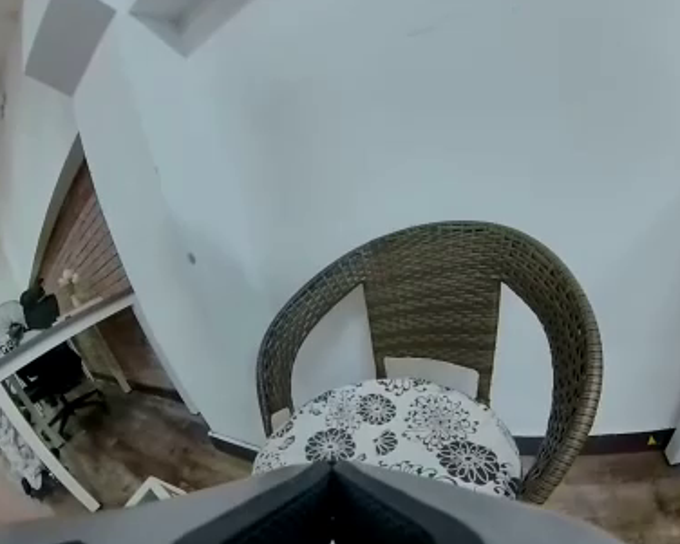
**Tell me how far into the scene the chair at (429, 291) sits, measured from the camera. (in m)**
0.501

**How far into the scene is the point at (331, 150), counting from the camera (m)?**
0.581

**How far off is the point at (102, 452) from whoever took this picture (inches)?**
40.9

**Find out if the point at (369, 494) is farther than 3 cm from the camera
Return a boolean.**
True

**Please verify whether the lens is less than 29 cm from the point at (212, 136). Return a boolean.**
False

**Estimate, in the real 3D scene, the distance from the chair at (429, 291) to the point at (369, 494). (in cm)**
46.2

